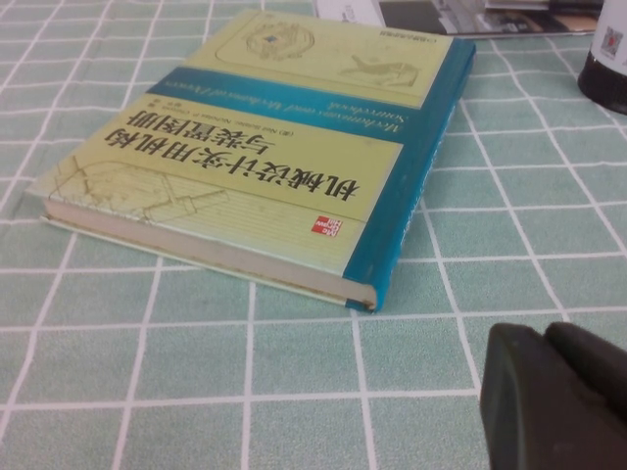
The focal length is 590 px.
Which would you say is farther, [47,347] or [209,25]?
[209,25]

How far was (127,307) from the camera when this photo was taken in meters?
0.294

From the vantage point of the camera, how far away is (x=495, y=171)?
376 millimetres

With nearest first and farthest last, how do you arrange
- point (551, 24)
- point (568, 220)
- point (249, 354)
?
1. point (249, 354)
2. point (568, 220)
3. point (551, 24)

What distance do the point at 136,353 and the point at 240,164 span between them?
124mm

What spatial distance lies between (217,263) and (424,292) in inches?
4.24

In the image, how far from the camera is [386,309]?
29.1 cm

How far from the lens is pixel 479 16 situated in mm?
554

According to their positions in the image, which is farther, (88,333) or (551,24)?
(551,24)

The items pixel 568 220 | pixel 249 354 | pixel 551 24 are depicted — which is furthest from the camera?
pixel 551 24

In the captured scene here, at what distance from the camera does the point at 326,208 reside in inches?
12.30

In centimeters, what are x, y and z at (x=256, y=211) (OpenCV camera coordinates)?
(-2.7, -1.6, 31.1)

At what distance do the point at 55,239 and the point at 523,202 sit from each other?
269 millimetres

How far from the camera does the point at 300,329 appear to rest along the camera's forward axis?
282 mm

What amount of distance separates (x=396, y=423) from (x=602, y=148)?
25.8 centimetres

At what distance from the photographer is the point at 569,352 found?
3.97 inches

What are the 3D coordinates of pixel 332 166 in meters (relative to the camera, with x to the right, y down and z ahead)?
(0.015, -0.044, 0.339)

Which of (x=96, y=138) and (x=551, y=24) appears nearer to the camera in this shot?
(x=96, y=138)

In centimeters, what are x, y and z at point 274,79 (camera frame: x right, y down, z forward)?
(-2.3, -11.4, 41.7)

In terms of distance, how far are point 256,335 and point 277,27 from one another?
0.299 meters

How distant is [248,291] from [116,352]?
2.71 inches

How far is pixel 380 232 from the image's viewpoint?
0.987 ft

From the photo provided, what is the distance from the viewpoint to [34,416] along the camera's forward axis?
24.9cm
